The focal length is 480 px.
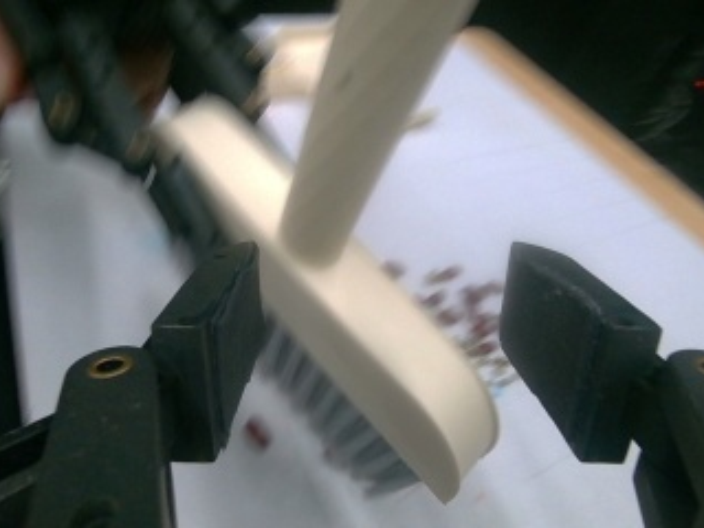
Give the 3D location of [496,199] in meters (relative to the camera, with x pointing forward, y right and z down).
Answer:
(0.398, 0.119, -0.054)

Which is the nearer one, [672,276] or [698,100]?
[672,276]

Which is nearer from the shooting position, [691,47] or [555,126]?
[555,126]

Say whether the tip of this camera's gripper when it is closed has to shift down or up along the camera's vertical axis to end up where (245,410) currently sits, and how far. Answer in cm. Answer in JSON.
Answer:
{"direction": "down", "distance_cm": 6.8}

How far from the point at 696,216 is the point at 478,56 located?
0.983 feet

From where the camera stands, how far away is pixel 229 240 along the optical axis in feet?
0.490

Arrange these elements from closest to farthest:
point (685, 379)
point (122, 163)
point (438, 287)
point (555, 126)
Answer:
1. point (685, 379)
2. point (122, 163)
3. point (438, 287)
4. point (555, 126)

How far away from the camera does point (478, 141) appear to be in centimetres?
45.1

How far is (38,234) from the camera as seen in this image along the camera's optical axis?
0.288 metres

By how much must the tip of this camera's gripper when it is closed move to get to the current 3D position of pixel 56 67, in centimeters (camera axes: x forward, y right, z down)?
(3.6, -10.0, -6.9)

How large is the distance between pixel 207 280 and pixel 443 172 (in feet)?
1.157

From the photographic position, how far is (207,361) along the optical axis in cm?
6.9

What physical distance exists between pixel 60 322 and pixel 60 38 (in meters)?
0.160

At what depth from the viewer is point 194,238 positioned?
15.2cm

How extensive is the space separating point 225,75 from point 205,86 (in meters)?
0.012

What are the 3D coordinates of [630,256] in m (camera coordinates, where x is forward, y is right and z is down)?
(0.383, 0.222, -0.006)

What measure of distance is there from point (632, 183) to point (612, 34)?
1.217 meters

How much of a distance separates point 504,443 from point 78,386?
0.795ft

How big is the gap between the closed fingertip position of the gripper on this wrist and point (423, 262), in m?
0.225

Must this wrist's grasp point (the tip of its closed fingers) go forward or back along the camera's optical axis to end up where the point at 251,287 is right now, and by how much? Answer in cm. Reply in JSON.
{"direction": "back", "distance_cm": 2.5}

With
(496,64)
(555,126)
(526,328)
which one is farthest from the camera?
(496,64)

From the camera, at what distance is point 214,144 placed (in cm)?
15.4

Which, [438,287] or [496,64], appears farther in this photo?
[496,64]

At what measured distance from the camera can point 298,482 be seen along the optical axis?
0.733 ft

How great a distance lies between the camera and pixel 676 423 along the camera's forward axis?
6.2 centimetres

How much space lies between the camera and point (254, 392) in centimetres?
24.8

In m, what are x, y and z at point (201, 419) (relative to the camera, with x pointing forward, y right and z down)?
(0.071, -0.022, 0.023)
